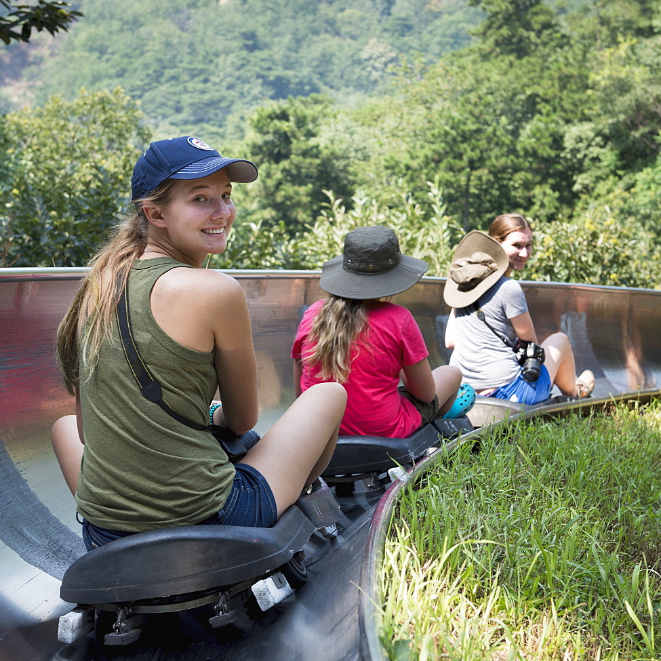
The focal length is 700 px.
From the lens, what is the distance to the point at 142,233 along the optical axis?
202 cm

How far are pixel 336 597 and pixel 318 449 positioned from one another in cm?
47

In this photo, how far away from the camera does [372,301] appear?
3106mm

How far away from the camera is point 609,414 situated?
4.55m

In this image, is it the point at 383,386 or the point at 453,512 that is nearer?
the point at 453,512

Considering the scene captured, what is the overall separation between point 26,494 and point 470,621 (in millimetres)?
1973

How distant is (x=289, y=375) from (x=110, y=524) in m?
2.84

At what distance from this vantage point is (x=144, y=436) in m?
1.84

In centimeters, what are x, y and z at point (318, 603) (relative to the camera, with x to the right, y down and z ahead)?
(-3, 77, 197)

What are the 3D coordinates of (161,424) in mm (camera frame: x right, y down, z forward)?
(-443, 246, 1840)

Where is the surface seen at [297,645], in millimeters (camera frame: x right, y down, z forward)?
(-86, 814, 1815)

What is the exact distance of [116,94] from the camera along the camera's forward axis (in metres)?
59.5

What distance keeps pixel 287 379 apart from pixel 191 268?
2.85m

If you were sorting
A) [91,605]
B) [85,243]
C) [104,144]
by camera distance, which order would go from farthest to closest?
1. [104,144]
2. [85,243]
3. [91,605]

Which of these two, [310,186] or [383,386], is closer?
[383,386]

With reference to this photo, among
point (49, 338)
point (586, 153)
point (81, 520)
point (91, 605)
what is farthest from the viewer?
point (586, 153)

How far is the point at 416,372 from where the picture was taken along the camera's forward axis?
3.10 meters

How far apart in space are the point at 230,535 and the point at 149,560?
0.69ft

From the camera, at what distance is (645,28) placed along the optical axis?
4370 centimetres

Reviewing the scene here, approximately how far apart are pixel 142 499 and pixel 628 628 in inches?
53.7

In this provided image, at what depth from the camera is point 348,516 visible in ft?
9.15

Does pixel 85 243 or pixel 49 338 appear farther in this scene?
pixel 85 243

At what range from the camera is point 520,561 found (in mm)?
2076
